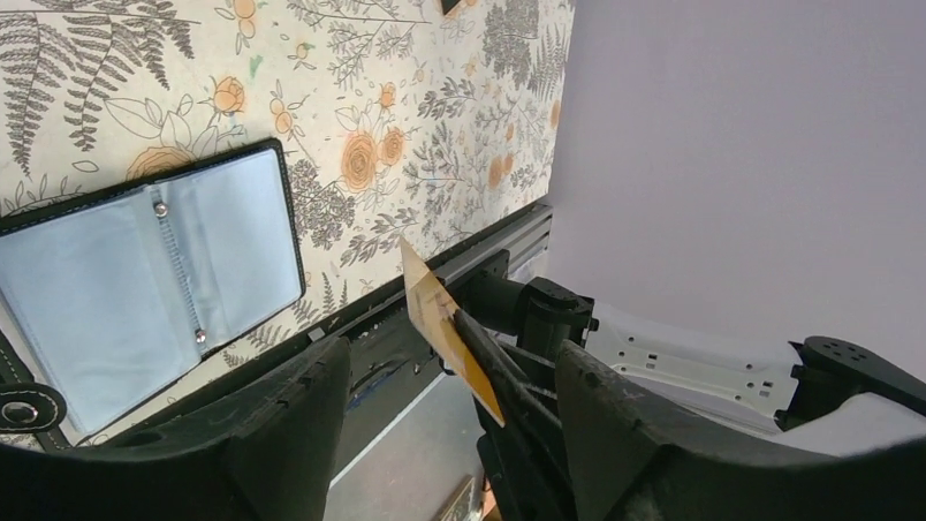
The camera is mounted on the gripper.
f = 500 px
### My fingers vs the orange-yellow card @ x=443, y=334: how far apart, left to right?
Left 0.1 inches

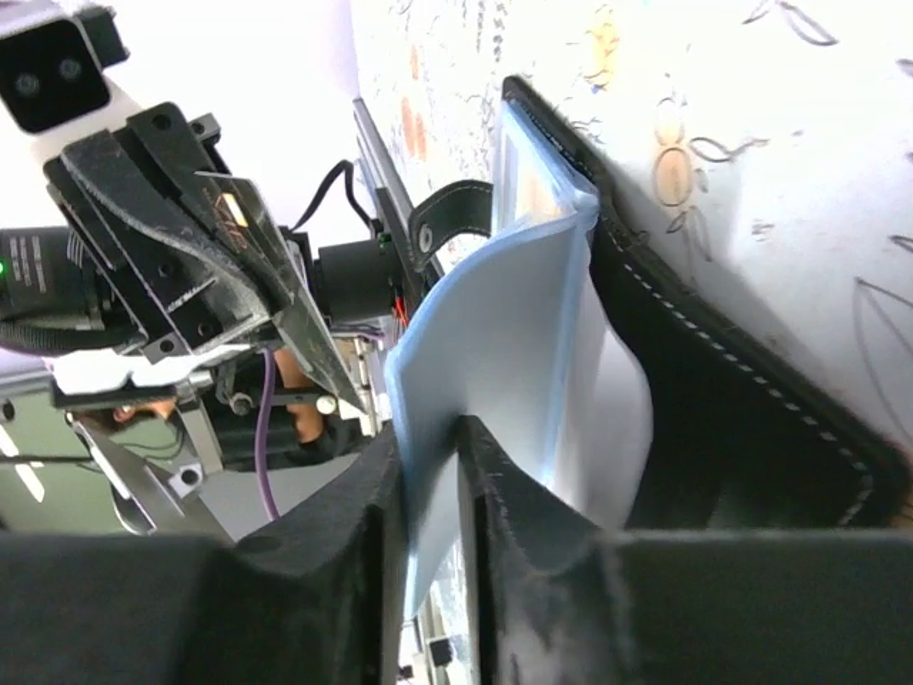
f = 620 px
### My fingers vs the cover @ x=741, y=387: how far apart, left to right?
A) left 1.9 inches
B) right 1.9 inches
B

